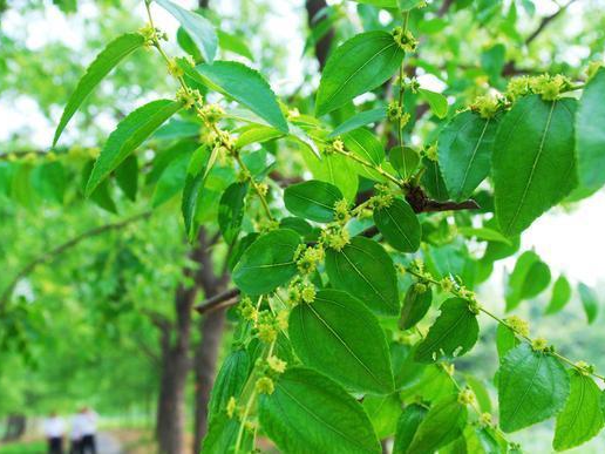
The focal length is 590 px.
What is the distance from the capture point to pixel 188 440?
21063 millimetres

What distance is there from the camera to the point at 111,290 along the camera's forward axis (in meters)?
3.84

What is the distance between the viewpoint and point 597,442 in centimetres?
1302

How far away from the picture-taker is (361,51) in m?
0.75

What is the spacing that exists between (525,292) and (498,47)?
108 centimetres

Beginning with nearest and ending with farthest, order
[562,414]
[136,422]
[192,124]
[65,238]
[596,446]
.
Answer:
1. [562,414]
2. [192,124]
3. [65,238]
4. [596,446]
5. [136,422]

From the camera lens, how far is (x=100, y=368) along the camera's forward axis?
1666 cm

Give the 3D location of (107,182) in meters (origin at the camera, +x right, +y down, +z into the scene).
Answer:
(-0.47, -0.11, 1.40)

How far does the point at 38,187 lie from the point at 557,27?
7195 millimetres

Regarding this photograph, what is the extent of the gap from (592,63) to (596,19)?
7.20 metres

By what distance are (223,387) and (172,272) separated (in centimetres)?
474

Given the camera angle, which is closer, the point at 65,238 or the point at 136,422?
the point at 65,238

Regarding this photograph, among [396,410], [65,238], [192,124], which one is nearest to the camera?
[396,410]

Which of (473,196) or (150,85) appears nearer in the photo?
(473,196)

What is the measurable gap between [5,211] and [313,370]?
7.52 metres

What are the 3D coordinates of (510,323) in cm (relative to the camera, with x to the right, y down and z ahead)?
(28, 13, 80)

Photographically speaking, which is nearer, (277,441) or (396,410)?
(277,441)

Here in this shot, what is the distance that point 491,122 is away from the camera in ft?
2.31

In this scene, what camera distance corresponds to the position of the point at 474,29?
4706mm

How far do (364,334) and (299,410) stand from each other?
114 mm

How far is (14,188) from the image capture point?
5.73 feet

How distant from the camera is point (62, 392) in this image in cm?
2125

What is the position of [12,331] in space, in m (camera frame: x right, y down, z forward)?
(-1.56, 0.56, 3.13)
